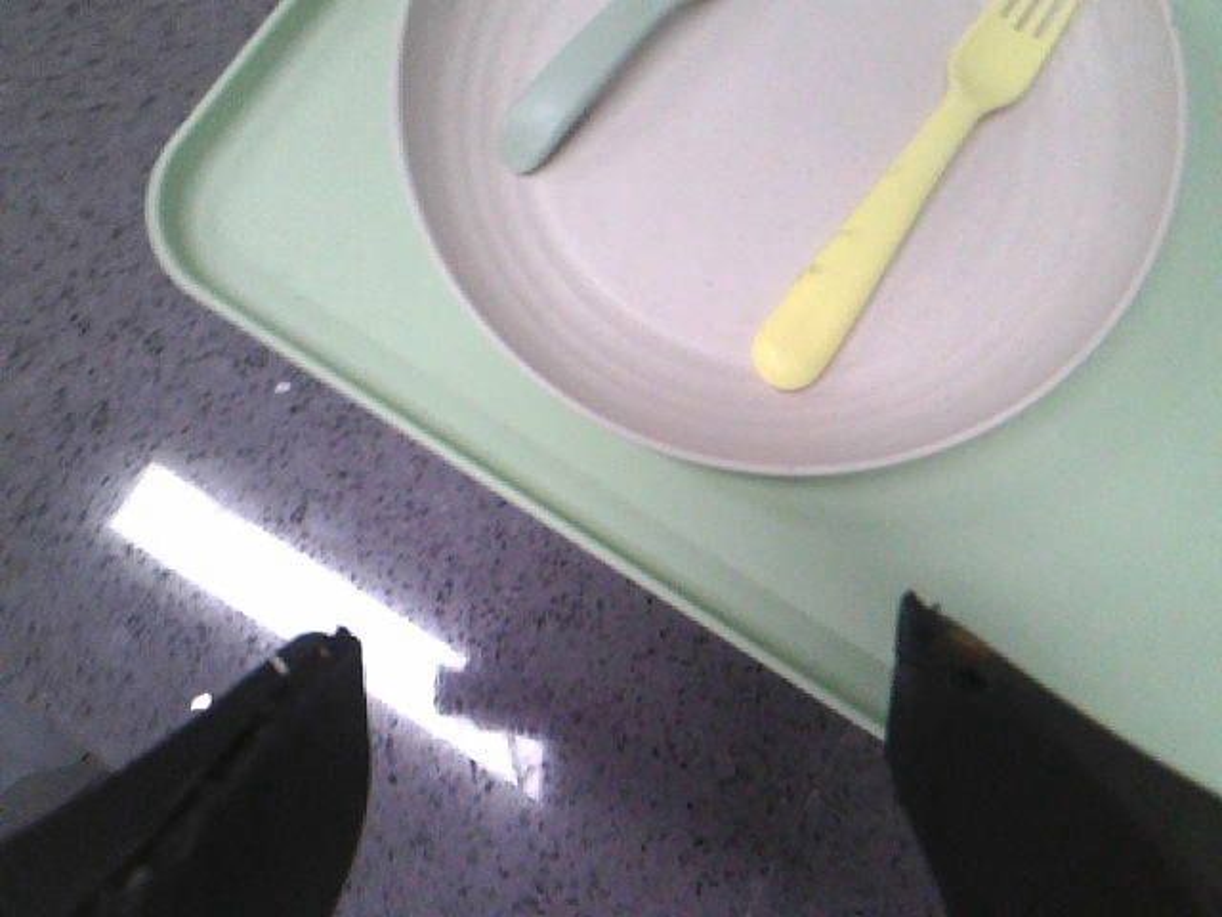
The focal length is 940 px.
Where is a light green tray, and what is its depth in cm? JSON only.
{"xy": [1062, 533], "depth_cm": 27.6}
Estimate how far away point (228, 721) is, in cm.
9.0
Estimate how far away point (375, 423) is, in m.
0.28
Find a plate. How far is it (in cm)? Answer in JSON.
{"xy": [625, 268], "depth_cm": 28.4}
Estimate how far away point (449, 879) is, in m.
0.26
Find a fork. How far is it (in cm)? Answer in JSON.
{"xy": [999, 58], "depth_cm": 29.4}
